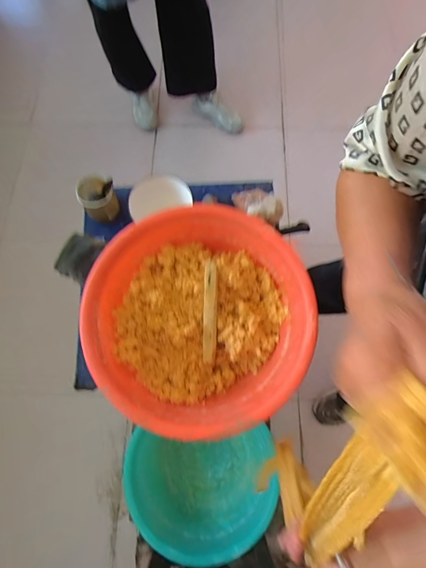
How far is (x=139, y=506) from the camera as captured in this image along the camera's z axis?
902mm

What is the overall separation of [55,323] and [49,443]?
0.456m

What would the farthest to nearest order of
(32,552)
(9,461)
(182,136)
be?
(182,136)
(9,461)
(32,552)

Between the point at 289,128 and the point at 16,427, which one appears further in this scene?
the point at 289,128

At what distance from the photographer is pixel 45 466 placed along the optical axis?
112.9cm

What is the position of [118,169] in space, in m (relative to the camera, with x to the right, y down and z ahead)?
(-0.617, -0.743, 1.971)

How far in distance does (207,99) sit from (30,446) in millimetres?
1625

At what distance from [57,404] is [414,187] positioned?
1331mm

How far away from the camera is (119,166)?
1.954 m

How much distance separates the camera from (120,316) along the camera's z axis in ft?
2.013

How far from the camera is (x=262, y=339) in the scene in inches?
25.51

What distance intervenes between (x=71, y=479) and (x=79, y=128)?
1.609 metres

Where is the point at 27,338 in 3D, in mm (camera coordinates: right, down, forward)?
(-716, 210, 1172)

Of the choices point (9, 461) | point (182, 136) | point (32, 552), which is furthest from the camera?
point (182, 136)

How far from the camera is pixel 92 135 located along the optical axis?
166.1cm

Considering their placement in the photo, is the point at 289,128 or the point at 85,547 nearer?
the point at 85,547

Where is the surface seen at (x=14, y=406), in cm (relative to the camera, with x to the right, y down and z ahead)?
(-76.6, 47.0, 116.7)

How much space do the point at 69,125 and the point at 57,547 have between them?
1.790m

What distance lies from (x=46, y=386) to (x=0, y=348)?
0.227 meters

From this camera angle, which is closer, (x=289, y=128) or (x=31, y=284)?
(x=31, y=284)

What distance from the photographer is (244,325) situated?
64.5 centimetres

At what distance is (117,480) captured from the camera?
3.450 feet

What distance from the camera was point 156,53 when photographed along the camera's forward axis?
122.7 centimetres
